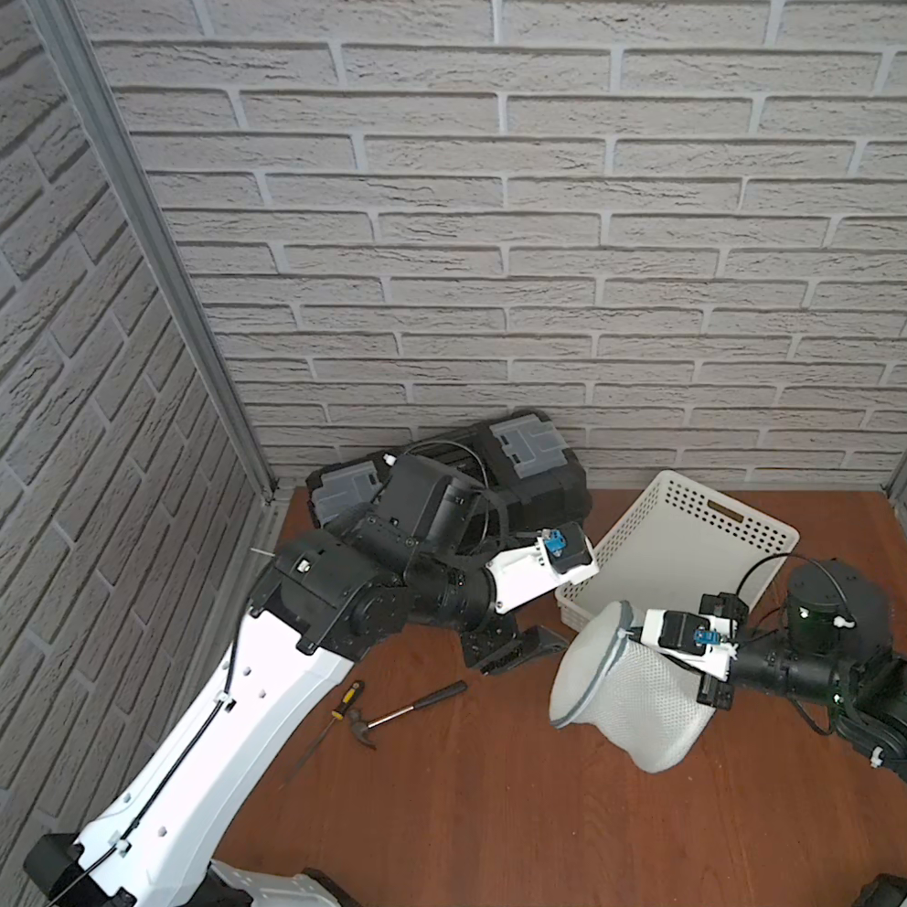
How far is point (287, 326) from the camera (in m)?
1.021
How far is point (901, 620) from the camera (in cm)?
105.8
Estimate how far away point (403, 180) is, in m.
0.854
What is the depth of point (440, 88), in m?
0.772
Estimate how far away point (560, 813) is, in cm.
86.3
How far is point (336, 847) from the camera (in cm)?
83.9
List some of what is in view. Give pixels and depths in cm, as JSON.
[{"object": "black handled hammer", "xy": [358, 724], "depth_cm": 92.5}]
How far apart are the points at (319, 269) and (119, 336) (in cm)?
27.5
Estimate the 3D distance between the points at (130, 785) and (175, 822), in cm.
4.1
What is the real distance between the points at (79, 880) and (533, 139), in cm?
85.7
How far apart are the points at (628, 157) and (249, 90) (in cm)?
45.8
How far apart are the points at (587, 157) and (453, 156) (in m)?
0.169
